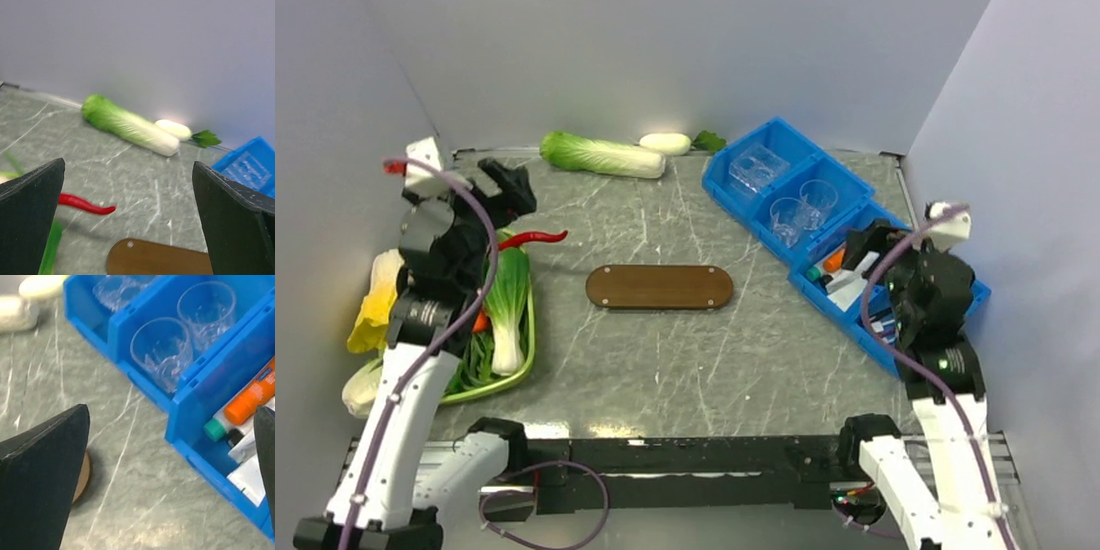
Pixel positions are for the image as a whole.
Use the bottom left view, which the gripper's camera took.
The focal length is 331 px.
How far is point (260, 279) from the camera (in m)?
0.467
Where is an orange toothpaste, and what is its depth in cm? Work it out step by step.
Pixel: (272, 383)
Edges: (255, 378), (272, 395)
Size in the image = √((272 − 255)² + (395 − 378)²) = 24 px
Actual size ≈ 3.3 cm
Distance = focal length × actual size ÷ size in the image = 331 × 3.3 ÷ 24 = 45.5 cm
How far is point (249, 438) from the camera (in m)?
0.403
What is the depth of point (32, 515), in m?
0.093
